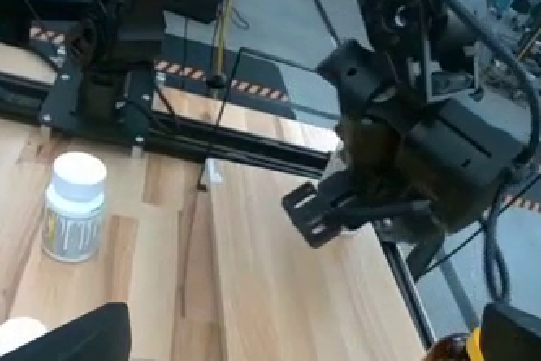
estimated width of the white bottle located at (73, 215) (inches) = 1.9
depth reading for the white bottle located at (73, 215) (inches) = 18.0
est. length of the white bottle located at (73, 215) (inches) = 4.0
